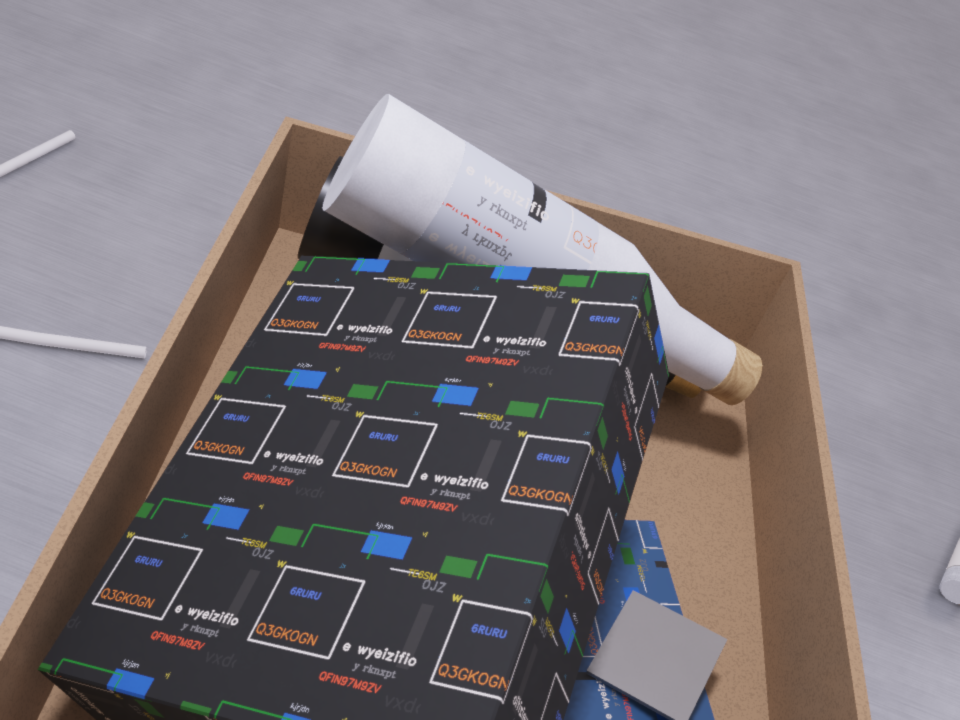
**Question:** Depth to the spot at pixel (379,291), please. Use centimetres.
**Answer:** 43.5 centimeters

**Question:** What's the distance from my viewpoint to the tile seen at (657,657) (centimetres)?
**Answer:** 44.9 centimeters

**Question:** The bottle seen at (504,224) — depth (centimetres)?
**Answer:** 47.2 centimeters

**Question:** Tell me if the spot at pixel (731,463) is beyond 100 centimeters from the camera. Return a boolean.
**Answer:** False

